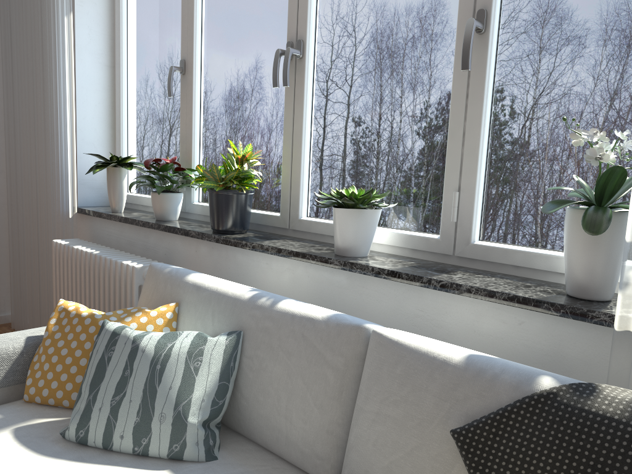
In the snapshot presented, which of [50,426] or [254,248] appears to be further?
[254,248]

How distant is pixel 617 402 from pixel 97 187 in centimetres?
294

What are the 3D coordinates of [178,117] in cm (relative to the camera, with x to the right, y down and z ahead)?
(-71, -67, 282)

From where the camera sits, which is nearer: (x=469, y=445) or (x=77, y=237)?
(x=469, y=445)

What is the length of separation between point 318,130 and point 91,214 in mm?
1477

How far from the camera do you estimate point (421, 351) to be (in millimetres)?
1231

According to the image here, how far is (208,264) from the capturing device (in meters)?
2.30

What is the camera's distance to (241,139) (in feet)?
8.17

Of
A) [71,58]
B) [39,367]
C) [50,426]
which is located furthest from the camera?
[71,58]

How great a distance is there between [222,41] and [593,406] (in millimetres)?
2189

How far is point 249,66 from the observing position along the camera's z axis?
242 centimetres

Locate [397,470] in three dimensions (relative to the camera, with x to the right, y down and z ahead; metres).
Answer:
(0.18, 0.48, 1.18)

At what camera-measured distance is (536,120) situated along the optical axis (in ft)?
5.19

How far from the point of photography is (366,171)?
6.61ft

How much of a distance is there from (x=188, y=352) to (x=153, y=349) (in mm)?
99

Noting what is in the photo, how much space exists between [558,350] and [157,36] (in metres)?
2.53

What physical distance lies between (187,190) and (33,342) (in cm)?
115

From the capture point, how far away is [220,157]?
2607mm

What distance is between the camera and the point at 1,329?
380cm

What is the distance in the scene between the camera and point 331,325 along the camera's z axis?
4.64ft

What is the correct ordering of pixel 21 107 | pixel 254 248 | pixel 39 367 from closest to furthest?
pixel 39 367, pixel 254 248, pixel 21 107

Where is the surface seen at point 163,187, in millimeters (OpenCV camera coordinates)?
(-691, -266, 2484)

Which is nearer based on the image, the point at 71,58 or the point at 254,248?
the point at 254,248
